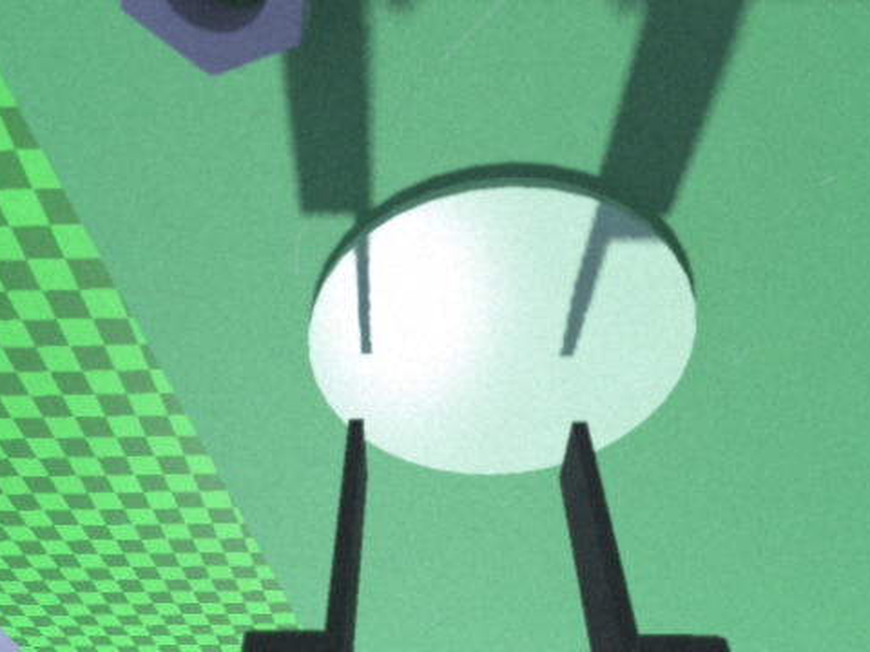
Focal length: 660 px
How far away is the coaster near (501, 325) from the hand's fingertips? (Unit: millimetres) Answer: 28 millimetres.
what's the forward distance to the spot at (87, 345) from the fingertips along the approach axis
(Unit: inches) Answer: 1.1 inches.
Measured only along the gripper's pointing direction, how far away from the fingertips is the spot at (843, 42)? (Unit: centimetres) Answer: 2.6 centimetres.
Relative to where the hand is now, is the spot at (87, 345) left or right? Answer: Left.
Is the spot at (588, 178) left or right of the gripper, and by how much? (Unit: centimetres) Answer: Right by 2.2 centimetres.
